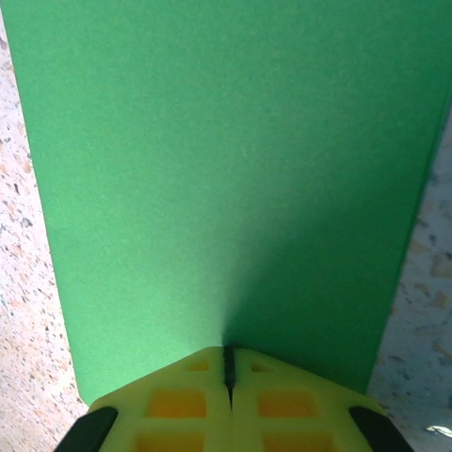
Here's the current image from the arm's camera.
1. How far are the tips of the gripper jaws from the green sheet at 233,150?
Approx. 2.2 inches.
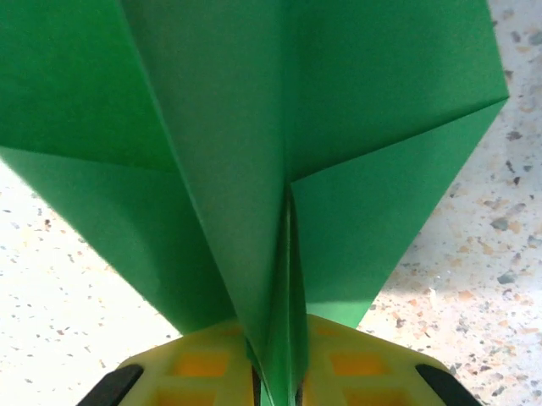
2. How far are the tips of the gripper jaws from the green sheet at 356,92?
Approx. 2.6 inches.
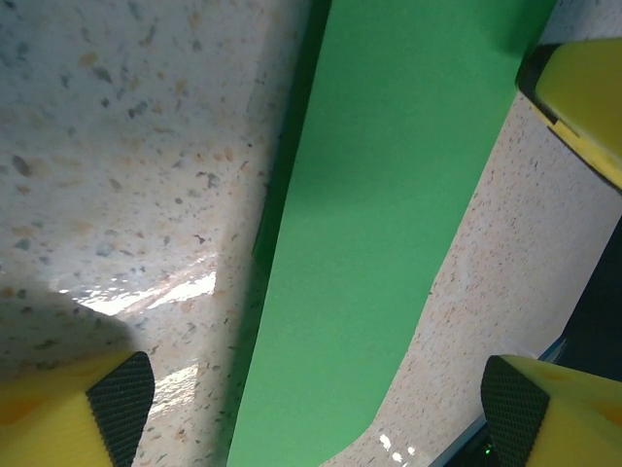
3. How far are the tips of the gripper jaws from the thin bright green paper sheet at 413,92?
Approx. 3.4 inches.
